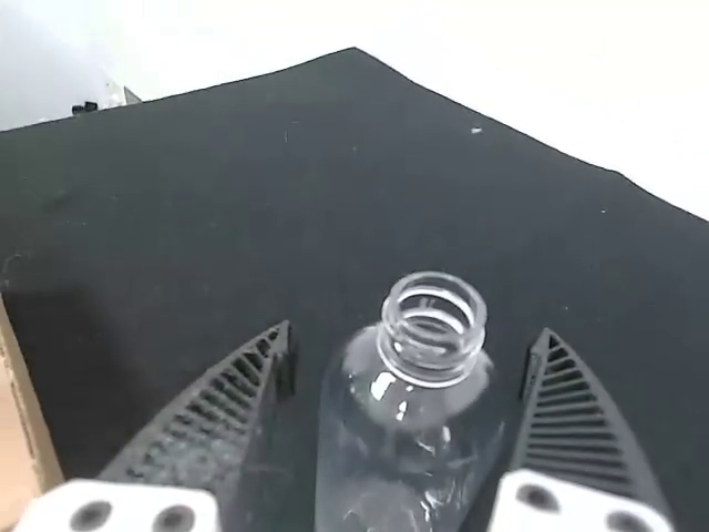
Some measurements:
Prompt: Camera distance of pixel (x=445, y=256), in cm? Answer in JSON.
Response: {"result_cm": 30.5}

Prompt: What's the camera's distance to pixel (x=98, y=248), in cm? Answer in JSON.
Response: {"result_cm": 29.2}

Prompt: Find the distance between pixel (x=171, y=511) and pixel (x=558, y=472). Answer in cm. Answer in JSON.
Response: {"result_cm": 6.2}

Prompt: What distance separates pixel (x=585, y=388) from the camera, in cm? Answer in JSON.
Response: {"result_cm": 10.3}

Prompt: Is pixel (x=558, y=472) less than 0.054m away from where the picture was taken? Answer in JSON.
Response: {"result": false}

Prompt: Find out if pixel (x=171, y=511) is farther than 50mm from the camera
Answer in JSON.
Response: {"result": true}

